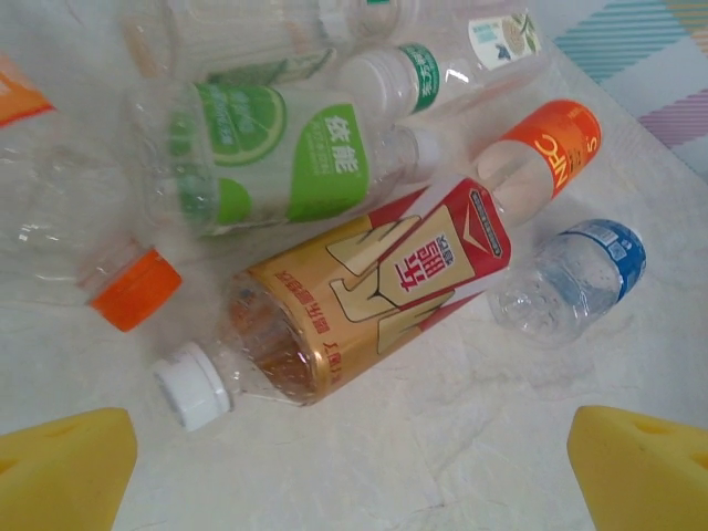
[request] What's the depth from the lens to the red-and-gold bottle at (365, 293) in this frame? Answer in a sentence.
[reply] From the lens, the red-and-gold bottle at (365, 293) is about 17.8 centimeters away.
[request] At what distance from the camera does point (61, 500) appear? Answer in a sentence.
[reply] In this image, the depth of point (61, 500) is roughly 7.0 centimeters.
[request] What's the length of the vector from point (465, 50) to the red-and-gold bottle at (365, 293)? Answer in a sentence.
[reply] A string stretched from point (465, 50) to the red-and-gold bottle at (365, 293) would measure 17.3 centimeters.
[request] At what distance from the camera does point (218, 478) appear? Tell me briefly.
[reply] Point (218, 478) appears at a camera distance of 19.6 centimeters.
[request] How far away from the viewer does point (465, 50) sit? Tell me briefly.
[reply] Measured from the camera, point (465, 50) is 25.8 centimeters away.
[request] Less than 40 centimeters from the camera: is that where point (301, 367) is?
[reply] Yes
